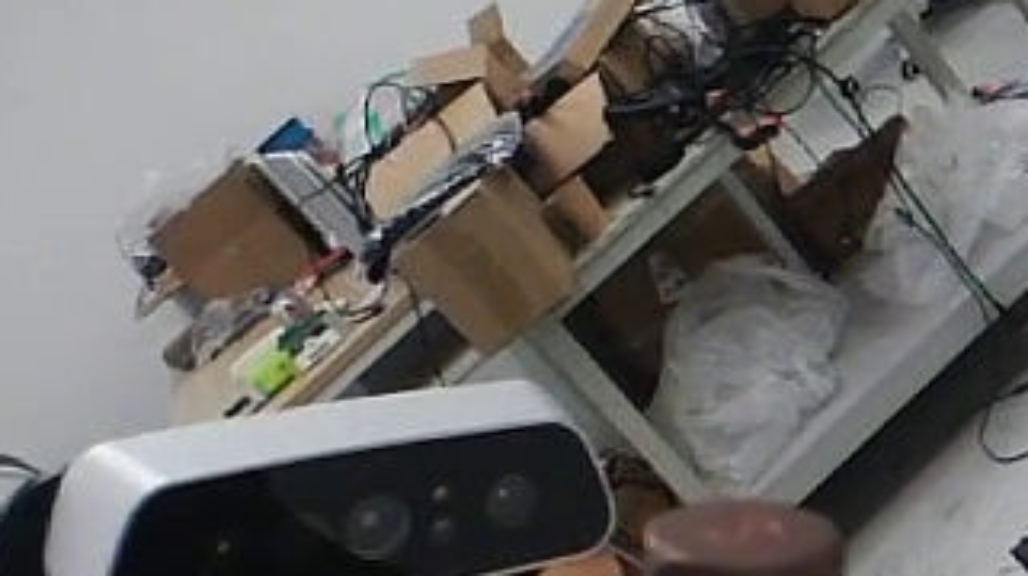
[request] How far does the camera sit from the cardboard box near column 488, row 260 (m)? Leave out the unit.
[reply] 2.427
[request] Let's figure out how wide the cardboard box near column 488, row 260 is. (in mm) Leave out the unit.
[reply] 217
